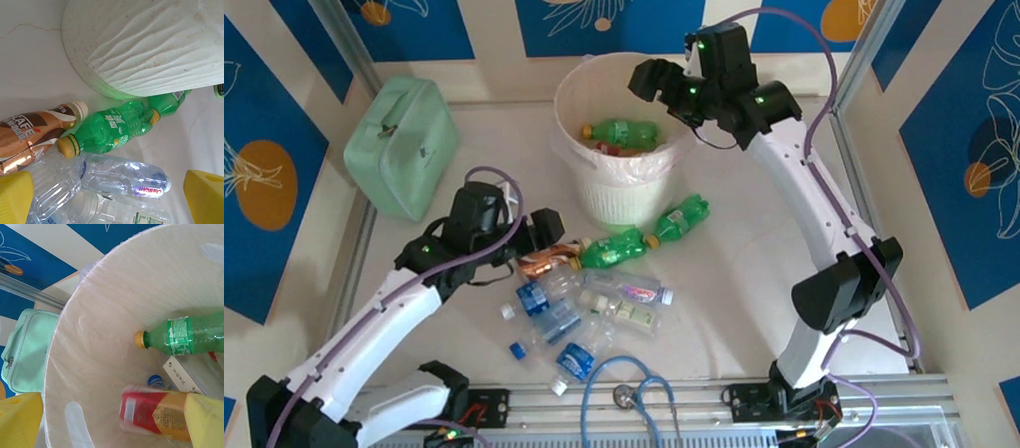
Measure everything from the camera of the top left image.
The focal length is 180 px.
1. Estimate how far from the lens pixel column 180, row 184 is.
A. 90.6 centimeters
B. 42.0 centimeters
B. 42.0 centimeters
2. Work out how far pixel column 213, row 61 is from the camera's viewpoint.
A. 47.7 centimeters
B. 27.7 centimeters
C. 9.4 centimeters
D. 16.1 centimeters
D. 16.1 centimeters
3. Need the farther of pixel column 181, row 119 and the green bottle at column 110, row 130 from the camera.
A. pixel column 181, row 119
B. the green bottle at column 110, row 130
A. pixel column 181, row 119
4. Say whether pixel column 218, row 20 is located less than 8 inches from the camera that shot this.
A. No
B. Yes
B. Yes
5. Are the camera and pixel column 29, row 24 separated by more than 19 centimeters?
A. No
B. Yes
B. Yes
